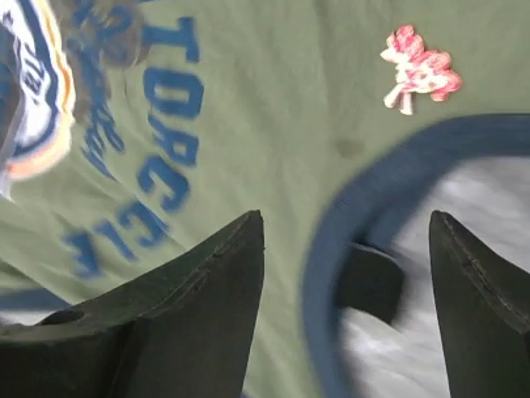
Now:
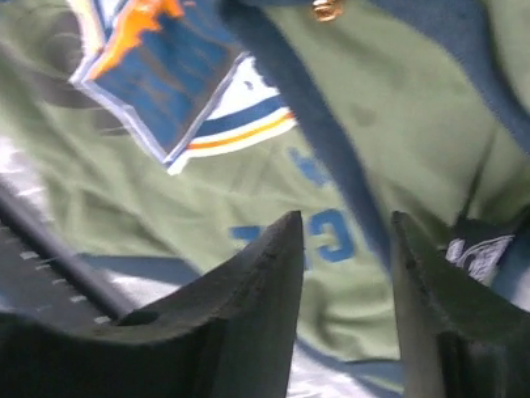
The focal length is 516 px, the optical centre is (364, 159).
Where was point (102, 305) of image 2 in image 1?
hidden
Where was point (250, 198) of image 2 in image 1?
[64, 205]
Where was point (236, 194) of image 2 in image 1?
[53, 205]
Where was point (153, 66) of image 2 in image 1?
out of view
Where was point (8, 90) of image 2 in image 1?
out of view
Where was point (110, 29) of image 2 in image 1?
out of view
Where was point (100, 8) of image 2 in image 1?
out of view
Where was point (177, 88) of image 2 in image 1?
out of view
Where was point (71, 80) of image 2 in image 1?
out of view
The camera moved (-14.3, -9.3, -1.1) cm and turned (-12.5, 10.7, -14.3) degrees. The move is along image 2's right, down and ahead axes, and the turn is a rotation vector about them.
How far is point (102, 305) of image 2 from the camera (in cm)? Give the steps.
In image 1: hidden, so can't triangulate
Depth ≈ 33.7 cm
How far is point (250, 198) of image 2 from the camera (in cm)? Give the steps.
In image 1: (64, 205)
Lens distortion: small
With the camera's turn undone = (64, 205) rotated by (12.5, -10.7, 14.3) degrees = (-78, -11)
Shift in x = -78 - 250 = -328 px
Pixels from centre = -78 - 364 = -442 px
Depth = (focal length × move right - pixels from centre × move ahead) / shift = (516 × (-14.3) - (-442) × (-1.1)) / (-328) = (-7378.8 - 486.2) / (-328) = -7865 / (-328) = 24.0 cm
